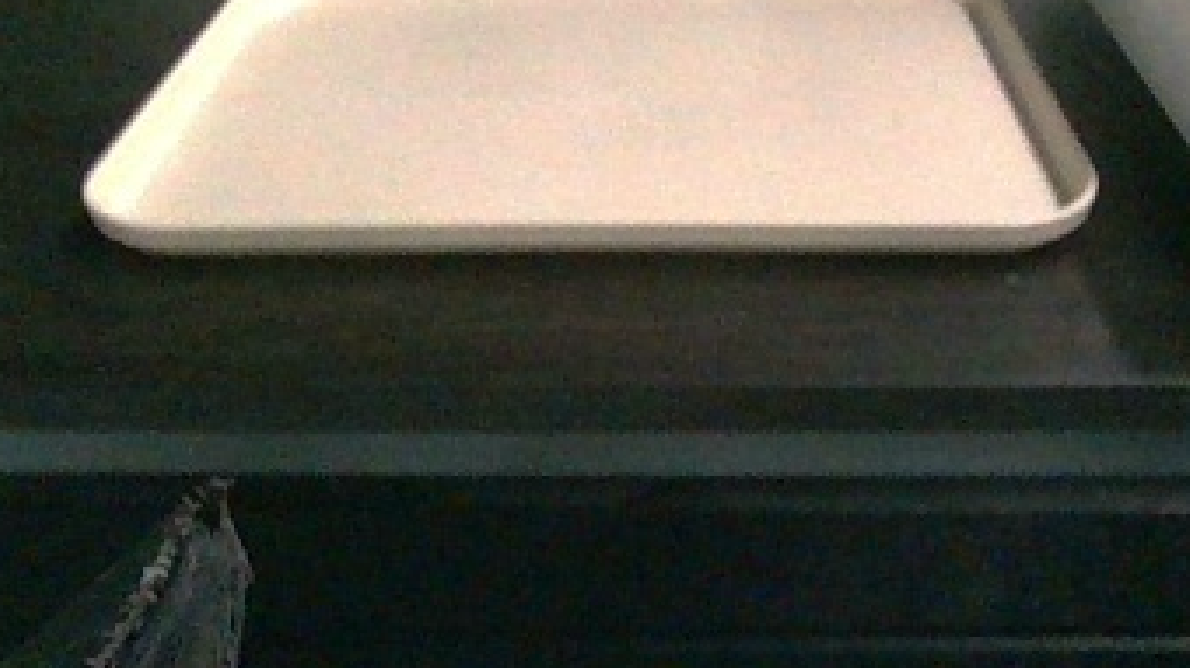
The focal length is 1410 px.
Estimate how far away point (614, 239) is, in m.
0.402
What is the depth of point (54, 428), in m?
0.361
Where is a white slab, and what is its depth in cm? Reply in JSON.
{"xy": [362, 106], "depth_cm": 49.6}
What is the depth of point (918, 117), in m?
0.478
